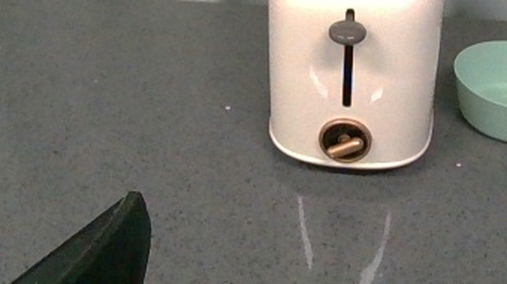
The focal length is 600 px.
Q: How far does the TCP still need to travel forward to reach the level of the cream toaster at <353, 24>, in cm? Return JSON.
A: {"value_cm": 27.9}
